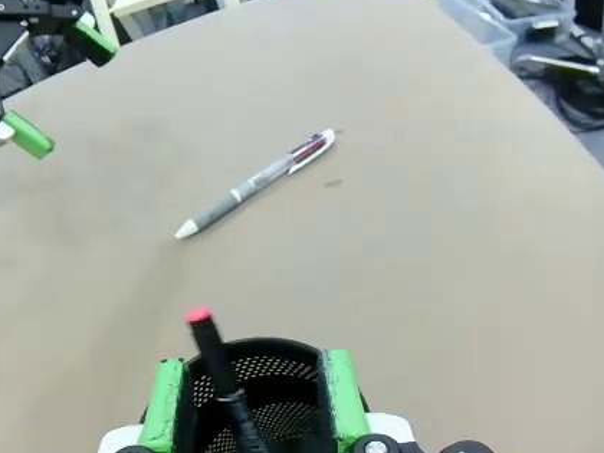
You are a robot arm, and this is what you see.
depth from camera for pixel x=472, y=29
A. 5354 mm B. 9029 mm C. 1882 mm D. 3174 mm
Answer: C
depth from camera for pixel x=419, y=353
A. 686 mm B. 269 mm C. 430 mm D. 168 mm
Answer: B
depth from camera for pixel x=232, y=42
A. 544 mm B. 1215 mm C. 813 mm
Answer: A
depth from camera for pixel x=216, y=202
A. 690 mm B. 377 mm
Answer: B
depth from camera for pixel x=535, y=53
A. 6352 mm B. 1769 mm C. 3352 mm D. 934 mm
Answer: B
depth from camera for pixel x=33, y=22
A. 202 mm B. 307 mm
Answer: B
